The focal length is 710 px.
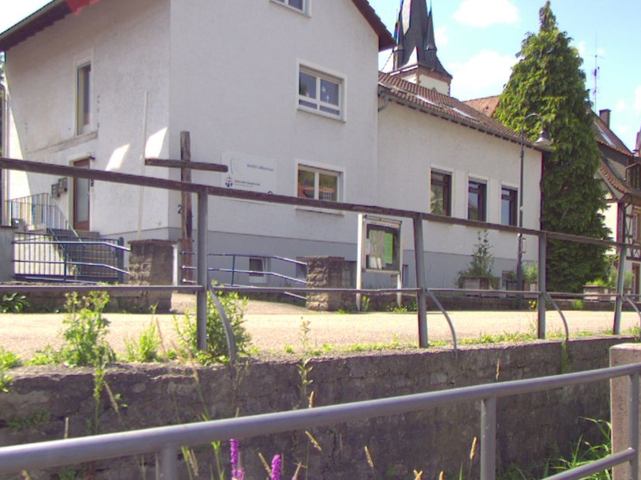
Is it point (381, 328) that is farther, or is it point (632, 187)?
point (632, 187)

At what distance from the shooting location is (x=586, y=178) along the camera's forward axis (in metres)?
33.0

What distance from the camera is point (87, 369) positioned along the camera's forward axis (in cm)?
321

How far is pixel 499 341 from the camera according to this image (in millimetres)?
5934

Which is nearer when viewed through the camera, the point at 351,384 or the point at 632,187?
the point at 351,384

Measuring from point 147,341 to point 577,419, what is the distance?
426 centimetres

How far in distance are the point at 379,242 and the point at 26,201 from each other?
1264 cm

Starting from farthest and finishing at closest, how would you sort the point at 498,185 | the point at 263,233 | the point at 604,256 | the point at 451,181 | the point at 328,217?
the point at 604,256
the point at 498,185
the point at 451,181
the point at 328,217
the point at 263,233

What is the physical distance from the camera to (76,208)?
19.7 metres

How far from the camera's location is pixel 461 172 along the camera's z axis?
2696cm

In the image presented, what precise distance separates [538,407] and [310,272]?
7459mm

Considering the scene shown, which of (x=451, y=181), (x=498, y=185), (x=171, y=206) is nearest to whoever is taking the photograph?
(x=171, y=206)

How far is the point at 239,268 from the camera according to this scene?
59.0 ft

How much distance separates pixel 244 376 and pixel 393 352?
1295 mm

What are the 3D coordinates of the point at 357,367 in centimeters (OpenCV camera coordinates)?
(23, 78, 447)

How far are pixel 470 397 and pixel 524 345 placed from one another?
0.89m

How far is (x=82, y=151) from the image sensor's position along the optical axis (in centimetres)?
1925

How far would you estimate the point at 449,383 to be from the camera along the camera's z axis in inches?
203

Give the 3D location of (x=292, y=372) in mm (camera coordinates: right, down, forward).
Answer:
(-165, 734, 4047)

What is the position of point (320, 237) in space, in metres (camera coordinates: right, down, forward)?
(-0.03, -0.06, 20.57)

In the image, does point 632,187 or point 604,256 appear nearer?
point 604,256

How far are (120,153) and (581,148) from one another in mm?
22047

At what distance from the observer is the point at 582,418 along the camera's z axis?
6.79 meters
